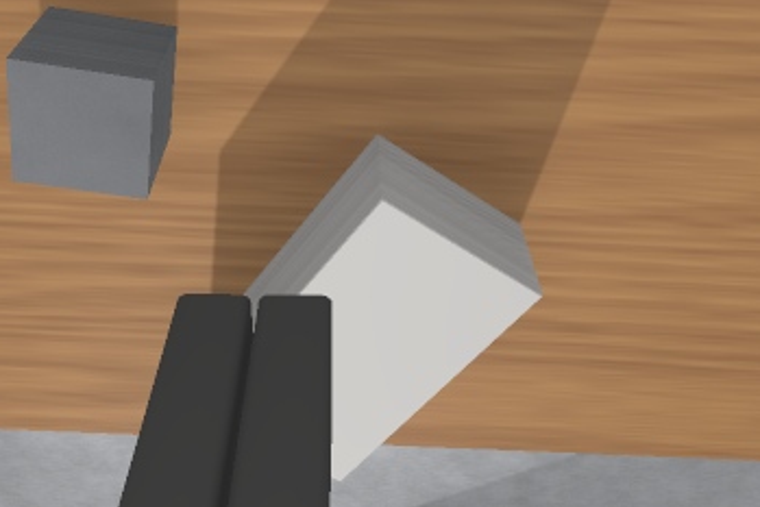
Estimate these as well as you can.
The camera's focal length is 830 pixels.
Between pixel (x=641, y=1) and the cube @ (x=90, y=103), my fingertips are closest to the cube @ (x=90, y=103).
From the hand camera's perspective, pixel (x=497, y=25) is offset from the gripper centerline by 0.2 in up.
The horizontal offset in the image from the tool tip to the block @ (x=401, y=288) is 1.2 in right.
